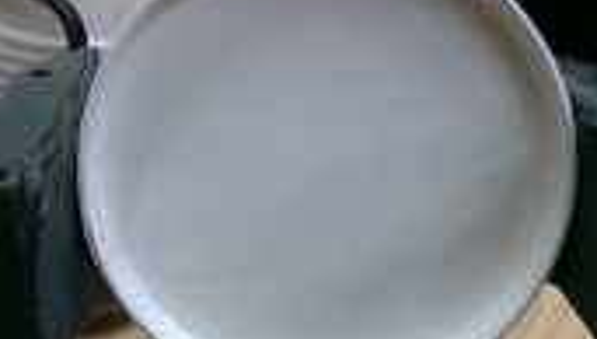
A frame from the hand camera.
Less than 6.3 centimetres from the camera: is that where pixel (144,207) is?

no

Based on this photo, what's the distance between pixel (595,277) and pixel (413,138) in cm? Just the number.

2.6

What distance is pixel (57,120) from the camera at in cm? Just the number.

8.7

Quick one: depth of pixel (595,277) in cm? Just the number.

9.3

